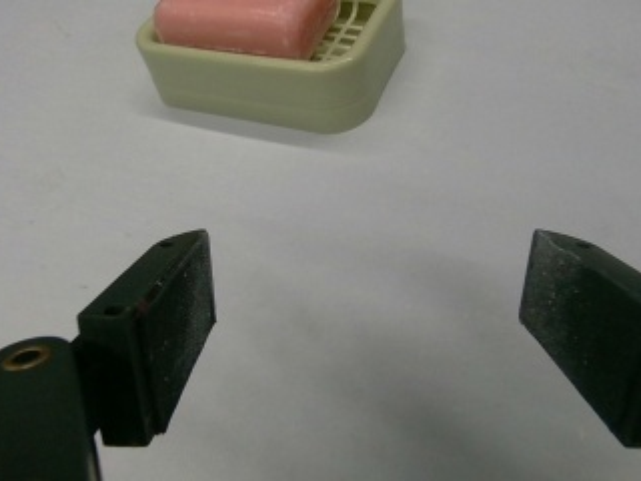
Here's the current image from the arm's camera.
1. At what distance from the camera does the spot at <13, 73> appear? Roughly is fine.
About 28 cm.
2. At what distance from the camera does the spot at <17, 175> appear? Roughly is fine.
About 22 cm.
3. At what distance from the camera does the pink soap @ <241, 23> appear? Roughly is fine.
About 19 cm.
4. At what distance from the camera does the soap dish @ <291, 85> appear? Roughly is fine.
About 19 cm.
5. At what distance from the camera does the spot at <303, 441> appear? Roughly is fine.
About 13 cm.
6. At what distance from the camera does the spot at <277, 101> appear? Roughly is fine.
About 20 cm.
